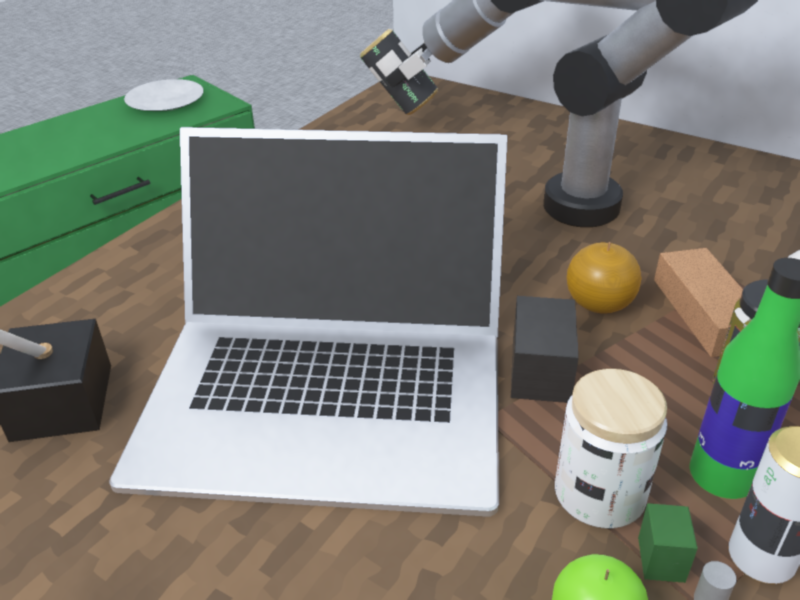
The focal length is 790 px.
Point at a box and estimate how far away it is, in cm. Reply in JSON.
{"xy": [544, 349], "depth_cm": 77.3}
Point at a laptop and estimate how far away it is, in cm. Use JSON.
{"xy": [322, 366], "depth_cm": 83.6}
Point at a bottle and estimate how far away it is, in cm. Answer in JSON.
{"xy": [751, 389], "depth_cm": 62.7}
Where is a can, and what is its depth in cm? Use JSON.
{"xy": [771, 514], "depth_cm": 59.1}
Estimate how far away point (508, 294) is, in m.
0.952
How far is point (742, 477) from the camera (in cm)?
68.5
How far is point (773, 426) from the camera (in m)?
0.649
